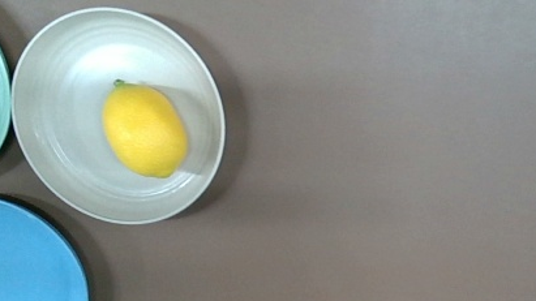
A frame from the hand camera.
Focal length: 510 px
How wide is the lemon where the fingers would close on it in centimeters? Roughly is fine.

around 8 centimetres

